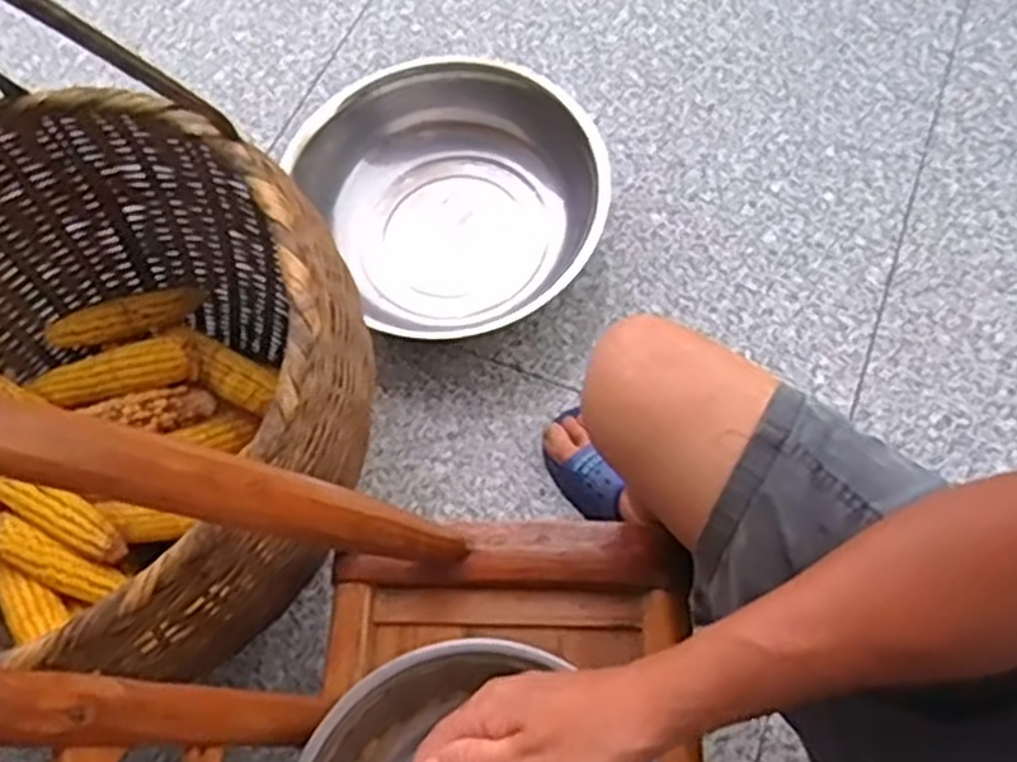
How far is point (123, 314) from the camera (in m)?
1.000
